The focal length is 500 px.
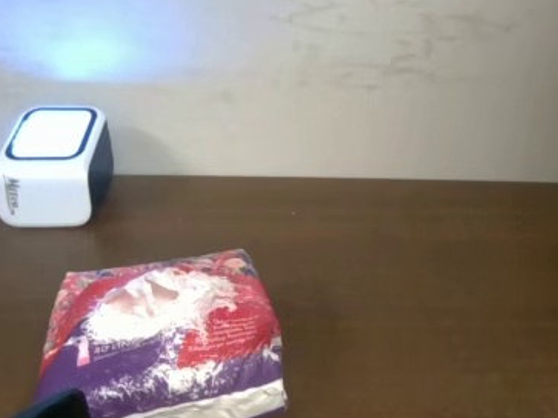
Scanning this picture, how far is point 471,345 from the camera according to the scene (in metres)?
0.351

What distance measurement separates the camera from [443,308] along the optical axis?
39.0 centimetres

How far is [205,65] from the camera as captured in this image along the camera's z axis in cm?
58.1

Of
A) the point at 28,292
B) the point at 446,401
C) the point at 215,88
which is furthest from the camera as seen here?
the point at 215,88

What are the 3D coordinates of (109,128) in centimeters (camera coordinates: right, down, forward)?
(-19.8, -9.5, 62.4)

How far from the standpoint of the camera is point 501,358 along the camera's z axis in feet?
1.104

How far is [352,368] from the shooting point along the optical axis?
13.19 inches

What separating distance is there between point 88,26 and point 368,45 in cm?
30.3

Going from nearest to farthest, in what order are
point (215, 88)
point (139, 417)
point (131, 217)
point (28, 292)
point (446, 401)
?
point (139, 417)
point (446, 401)
point (28, 292)
point (131, 217)
point (215, 88)

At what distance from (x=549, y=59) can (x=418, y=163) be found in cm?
19.1

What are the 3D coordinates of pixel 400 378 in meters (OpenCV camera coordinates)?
(0.082, 0.115, 0.324)

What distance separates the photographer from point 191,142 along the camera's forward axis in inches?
24.62

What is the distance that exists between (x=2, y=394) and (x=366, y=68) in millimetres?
458

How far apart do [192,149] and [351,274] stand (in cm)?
28.6

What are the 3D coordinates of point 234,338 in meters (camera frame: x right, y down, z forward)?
(-0.024, 0.072, 0.277)

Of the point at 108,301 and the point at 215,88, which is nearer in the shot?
the point at 108,301

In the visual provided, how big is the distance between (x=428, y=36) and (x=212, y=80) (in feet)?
0.812

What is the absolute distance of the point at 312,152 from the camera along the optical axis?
621mm

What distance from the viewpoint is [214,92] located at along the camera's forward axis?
1.952 feet

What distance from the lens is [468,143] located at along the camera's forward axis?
60.2cm

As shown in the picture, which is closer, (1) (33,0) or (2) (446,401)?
(2) (446,401)

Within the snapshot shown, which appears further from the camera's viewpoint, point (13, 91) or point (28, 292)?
point (13, 91)

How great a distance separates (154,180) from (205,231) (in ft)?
0.500
